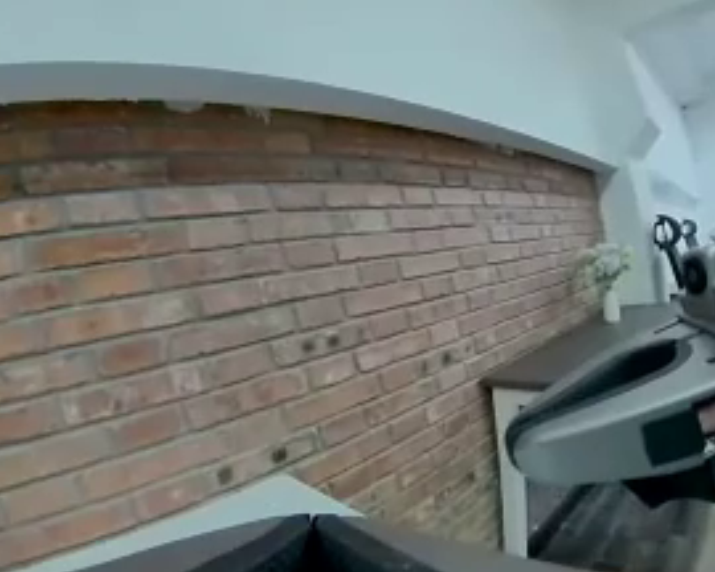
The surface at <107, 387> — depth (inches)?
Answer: 20.7
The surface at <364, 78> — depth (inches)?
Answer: 30.8
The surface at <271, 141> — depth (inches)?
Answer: 31.0
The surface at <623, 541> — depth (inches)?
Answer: 48.9
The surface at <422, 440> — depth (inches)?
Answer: 37.2
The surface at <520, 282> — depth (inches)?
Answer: 53.7
